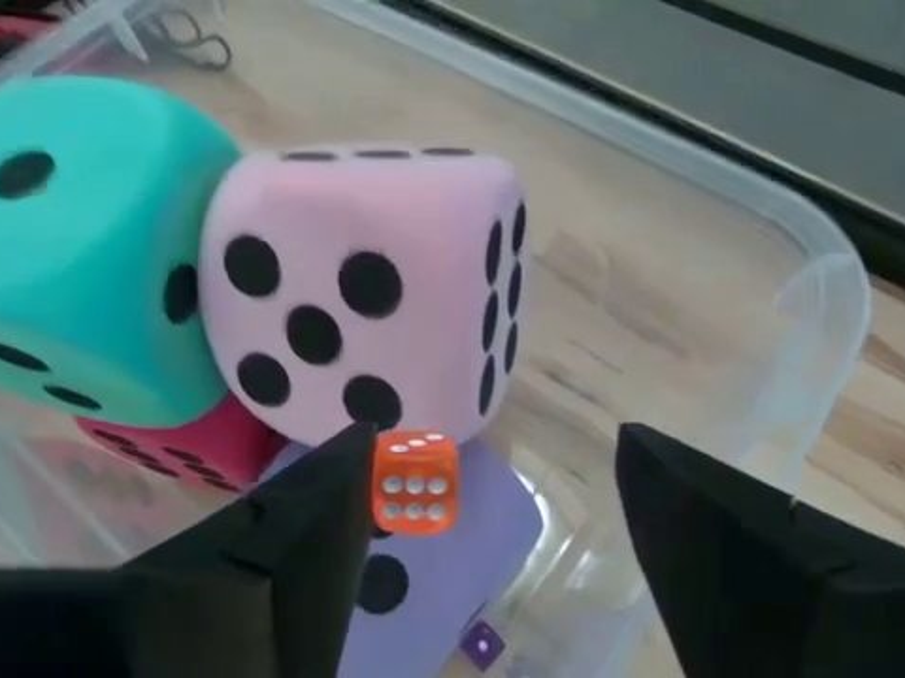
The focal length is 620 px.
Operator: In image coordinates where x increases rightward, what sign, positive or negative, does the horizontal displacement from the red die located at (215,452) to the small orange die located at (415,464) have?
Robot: positive
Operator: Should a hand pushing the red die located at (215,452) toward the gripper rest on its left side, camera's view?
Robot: yes
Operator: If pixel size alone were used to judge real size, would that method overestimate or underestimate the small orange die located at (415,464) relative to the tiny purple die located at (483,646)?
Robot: overestimate
